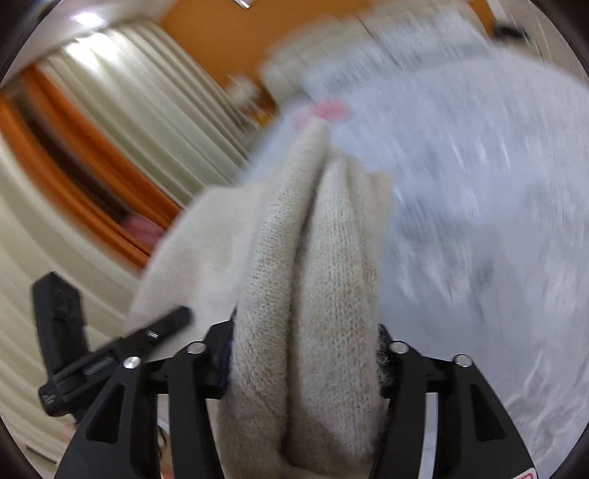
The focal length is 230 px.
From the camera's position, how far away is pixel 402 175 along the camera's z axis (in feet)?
1.304

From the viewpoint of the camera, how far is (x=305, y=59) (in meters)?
1.220

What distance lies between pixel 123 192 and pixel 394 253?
55.44 inches

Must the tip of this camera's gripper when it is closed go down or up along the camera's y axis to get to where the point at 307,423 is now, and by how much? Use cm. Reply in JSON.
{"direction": "down", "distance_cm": 2.2}

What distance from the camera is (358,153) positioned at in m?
0.535

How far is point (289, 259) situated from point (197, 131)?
1.842 meters

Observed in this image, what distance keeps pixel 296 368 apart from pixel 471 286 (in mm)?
258

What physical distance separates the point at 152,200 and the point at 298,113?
1023 millimetres

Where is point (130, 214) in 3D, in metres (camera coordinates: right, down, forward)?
(-1.016, -0.208, 1.120)

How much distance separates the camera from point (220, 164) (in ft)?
5.442

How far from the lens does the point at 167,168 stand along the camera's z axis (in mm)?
1268

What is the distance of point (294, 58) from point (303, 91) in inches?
11.21

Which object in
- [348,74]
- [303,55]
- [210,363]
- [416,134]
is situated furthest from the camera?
[303,55]

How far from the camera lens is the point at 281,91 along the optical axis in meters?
1.469

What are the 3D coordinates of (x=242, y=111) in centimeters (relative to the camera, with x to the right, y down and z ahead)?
(-53.6, -137.2, 194.7)

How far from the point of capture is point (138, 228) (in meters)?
1.106

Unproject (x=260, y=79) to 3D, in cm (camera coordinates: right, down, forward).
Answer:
(-32.3, -151.4, 162.9)

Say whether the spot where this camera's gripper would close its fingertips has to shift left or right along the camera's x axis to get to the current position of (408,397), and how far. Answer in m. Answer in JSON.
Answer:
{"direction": "right", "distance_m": 0.031}

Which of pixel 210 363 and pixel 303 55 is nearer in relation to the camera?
pixel 210 363

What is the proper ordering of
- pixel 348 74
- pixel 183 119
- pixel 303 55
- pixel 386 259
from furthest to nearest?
pixel 183 119
pixel 303 55
pixel 348 74
pixel 386 259

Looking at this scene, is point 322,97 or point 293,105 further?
point 293,105

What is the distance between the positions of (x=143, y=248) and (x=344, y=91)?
1.343m

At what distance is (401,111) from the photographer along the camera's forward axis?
55.4cm

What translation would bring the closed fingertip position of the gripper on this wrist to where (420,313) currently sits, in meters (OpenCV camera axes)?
(0.150, 0.042, 0.112)

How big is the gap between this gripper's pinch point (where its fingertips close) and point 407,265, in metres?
0.225

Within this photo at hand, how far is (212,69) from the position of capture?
1.585 meters

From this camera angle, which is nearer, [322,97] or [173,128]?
[322,97]
